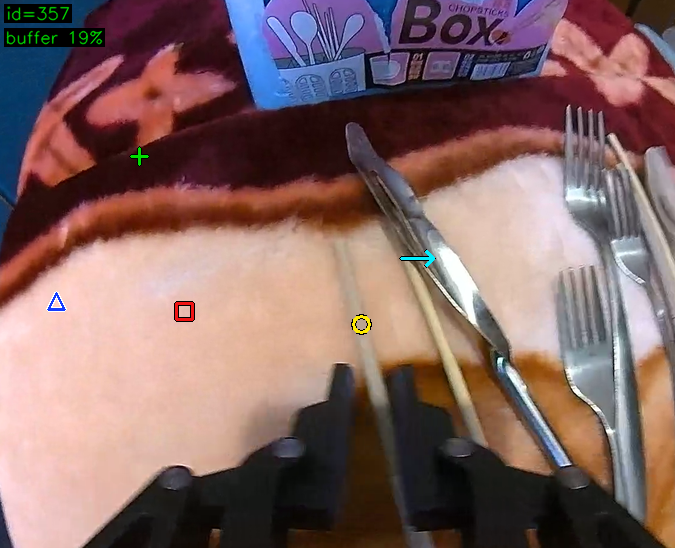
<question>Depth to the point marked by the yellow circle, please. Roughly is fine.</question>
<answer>0.13 m</answer>
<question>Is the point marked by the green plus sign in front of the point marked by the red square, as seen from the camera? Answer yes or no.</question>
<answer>no</answer>
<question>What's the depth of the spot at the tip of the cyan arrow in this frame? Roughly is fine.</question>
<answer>0.13 m</answer>
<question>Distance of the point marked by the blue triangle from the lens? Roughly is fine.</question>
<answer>0.14 m</answer>
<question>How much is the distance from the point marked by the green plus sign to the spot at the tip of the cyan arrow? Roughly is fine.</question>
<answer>0.16 m</answer>
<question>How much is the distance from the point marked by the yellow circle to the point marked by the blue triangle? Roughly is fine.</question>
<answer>0.15 m</answer>
